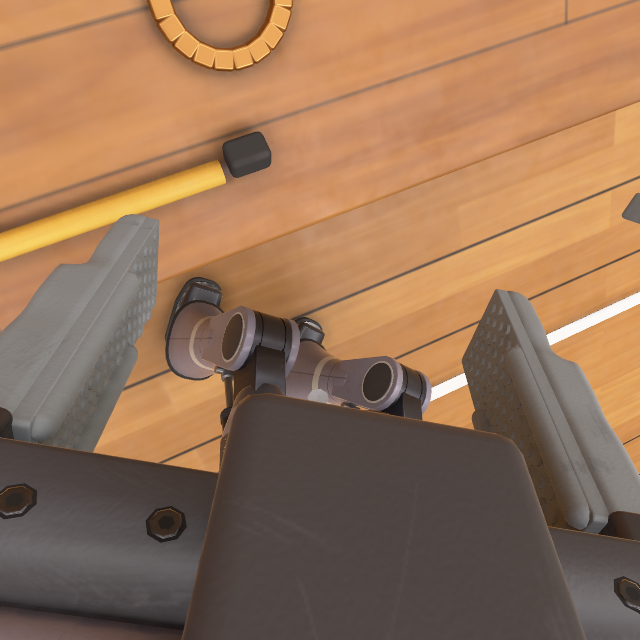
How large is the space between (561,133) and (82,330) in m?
1.605

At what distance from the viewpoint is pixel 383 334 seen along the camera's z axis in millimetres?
1540

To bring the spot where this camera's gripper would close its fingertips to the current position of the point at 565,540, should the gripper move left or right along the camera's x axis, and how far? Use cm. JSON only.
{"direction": "right", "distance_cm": 3.4}

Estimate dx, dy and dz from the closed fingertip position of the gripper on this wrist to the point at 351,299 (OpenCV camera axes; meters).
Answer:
(0.084, -0.048, 1.291)

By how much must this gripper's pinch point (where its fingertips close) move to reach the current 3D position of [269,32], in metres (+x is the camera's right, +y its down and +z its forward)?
(-0.039, -0.208, 0.248)

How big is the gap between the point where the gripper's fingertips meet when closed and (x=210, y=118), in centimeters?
32.3

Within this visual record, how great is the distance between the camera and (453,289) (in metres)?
1.560

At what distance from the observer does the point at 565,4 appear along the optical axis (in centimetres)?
49.6

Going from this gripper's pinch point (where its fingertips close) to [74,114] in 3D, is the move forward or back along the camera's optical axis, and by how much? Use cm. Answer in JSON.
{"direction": "forward", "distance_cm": 23.7}

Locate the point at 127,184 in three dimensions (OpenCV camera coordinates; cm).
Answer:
(-15.3, -10.7, 42.9)

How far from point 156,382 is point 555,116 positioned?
1.091 m

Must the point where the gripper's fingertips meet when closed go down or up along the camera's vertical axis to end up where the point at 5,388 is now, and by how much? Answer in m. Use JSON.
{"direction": "down", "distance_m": 0.018}

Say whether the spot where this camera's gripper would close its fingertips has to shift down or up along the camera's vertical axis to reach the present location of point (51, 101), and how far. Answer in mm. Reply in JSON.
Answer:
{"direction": "up", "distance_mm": 149}

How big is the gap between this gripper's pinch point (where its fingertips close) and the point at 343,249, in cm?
122.9

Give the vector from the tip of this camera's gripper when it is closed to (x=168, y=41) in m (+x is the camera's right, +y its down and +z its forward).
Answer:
(-0.109, -0.192, 0.229)

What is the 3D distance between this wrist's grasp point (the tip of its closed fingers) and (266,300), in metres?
1.209

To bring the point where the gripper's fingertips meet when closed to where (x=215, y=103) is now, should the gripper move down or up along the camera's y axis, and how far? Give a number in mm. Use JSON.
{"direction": "up", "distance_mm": 163}

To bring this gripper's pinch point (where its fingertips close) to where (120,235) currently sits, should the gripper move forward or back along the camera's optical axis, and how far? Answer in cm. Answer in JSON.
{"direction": "back", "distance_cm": 2.5}

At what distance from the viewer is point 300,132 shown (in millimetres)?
460

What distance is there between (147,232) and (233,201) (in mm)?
338
